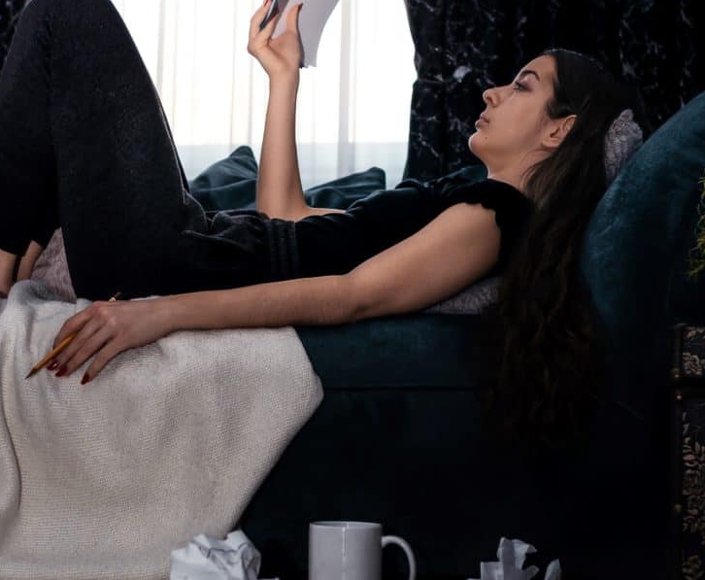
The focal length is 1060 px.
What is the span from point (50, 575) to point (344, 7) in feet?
8.27

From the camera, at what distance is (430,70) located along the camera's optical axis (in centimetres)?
334

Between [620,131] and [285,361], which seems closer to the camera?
[285,361]

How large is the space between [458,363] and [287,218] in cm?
75

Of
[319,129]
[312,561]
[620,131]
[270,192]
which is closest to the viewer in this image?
[312,561]

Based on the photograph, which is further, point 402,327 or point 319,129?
point 319,129

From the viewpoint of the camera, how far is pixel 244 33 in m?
3.57

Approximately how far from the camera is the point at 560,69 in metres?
1.97

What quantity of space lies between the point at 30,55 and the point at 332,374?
2.32 ft

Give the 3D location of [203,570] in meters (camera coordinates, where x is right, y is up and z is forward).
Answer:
(-0.17, -0.32, 1.20)

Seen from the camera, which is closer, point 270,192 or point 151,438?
point 151,438

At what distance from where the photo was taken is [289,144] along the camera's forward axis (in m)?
2.23

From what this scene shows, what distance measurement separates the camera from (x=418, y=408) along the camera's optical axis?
5.11ft

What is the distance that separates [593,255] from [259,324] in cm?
50

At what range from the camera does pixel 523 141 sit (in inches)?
76.0

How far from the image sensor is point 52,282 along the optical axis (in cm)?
208

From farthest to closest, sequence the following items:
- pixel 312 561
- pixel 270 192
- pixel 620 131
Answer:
pixel 270 192, pixel 620 131, pixel 312 561

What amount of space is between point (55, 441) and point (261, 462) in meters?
0.28

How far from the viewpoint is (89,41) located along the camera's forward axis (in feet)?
5.57

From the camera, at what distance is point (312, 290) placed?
158cm

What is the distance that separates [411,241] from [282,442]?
1.21 feet

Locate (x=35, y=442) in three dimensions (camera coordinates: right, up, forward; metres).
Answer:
(-0.44, -0.21, 1.47)

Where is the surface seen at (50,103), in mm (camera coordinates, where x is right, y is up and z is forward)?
(-485, 299, 1701)
